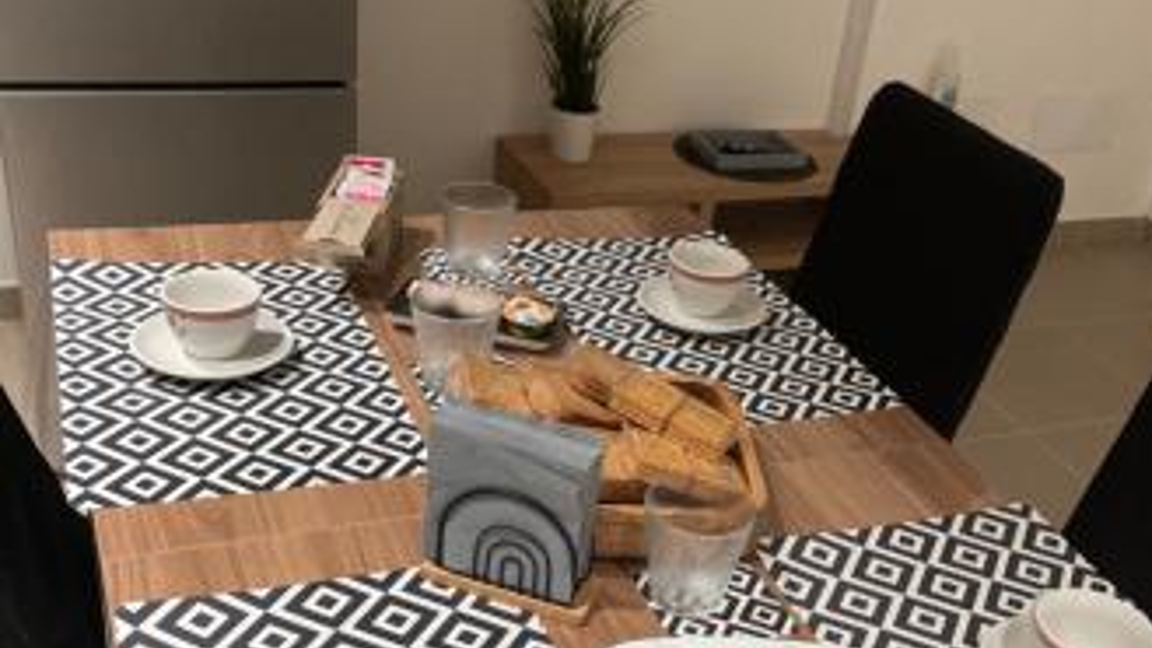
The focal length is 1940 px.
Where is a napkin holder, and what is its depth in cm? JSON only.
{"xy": [512, 509], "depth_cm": 131.1}
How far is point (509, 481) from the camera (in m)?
1.31
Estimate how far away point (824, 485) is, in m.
1.53
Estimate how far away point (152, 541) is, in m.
1.34
